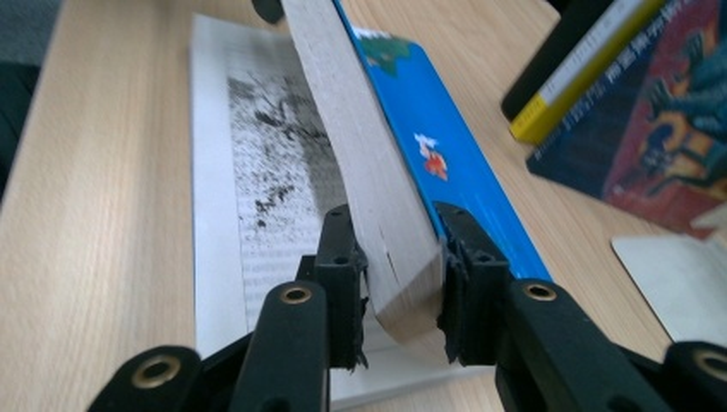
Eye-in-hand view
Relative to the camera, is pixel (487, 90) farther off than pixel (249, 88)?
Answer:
yes
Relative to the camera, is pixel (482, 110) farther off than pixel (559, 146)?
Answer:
yes
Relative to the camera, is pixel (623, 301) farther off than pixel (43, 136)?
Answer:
yes
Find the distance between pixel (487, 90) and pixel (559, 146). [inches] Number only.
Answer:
4.2
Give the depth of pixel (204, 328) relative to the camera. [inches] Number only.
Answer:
6.0
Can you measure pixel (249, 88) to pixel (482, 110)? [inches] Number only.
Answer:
7.8
